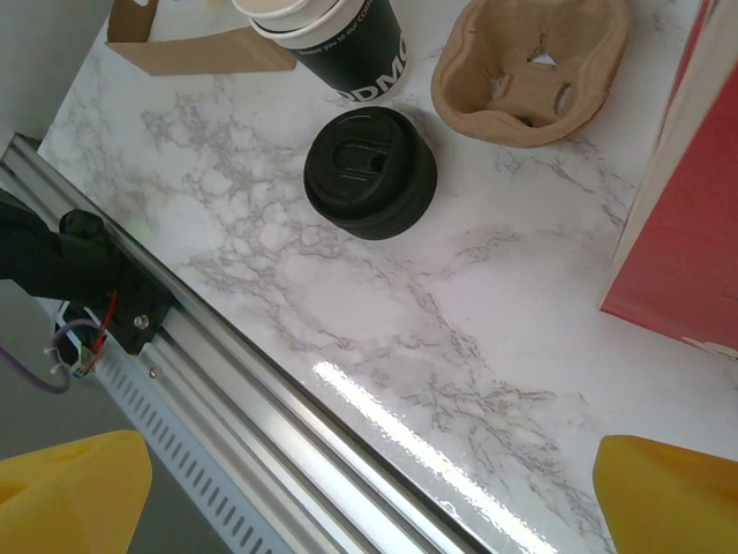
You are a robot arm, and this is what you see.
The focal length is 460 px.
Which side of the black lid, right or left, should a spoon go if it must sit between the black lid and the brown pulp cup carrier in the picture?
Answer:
right
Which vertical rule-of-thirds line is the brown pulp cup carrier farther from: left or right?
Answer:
left
